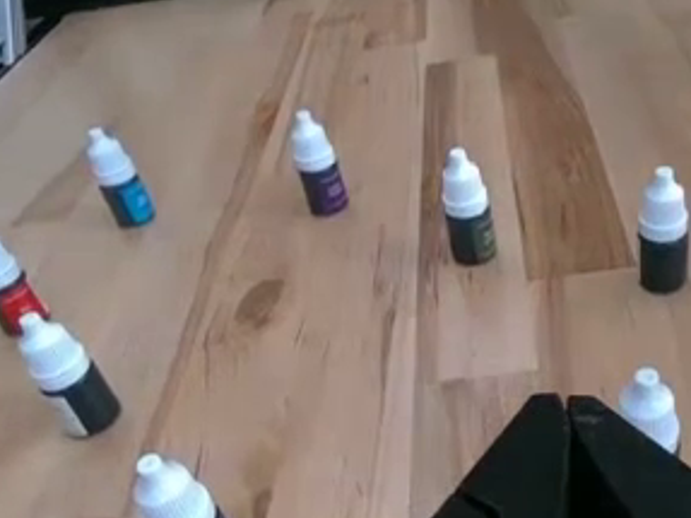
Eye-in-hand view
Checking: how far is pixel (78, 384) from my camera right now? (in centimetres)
28.2 cm
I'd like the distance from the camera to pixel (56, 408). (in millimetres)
285 mm
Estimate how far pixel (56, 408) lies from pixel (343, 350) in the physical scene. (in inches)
3.9 in
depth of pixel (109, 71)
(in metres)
0.607 m
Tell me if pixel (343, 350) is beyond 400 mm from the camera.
Nope
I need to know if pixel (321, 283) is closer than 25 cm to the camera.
Nope
